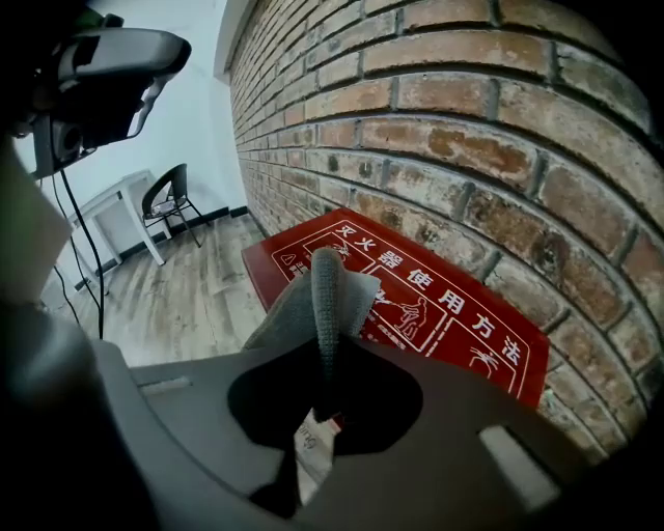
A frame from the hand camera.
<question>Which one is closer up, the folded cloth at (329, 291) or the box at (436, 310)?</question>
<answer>folded cloth</answer>
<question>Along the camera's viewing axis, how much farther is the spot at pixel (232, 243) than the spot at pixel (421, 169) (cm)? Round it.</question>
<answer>97</answer>
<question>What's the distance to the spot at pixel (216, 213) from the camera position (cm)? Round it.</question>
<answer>144</answer>
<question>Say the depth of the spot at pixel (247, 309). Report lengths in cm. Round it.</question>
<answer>70</answer>
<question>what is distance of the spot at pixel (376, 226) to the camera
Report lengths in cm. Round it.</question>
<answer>22</answer>
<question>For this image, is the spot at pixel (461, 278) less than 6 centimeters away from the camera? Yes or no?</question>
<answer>No</answer>
